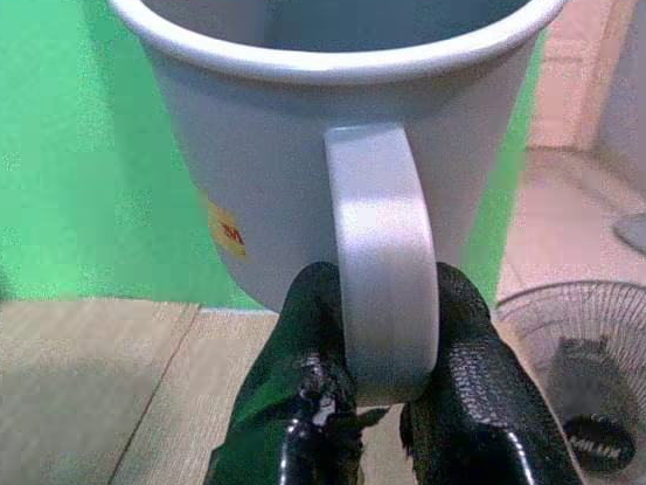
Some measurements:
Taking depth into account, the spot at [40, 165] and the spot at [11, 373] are 122 millimeters apart.
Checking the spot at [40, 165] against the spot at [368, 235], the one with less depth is the spot at [368, 235].
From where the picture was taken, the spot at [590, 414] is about 649 millimeters away.
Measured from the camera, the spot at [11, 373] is 283 millimeters away.
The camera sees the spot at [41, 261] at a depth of 311 millimeters.
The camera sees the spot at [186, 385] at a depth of 271 millimeters.
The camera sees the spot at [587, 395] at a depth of 662 millimeters.
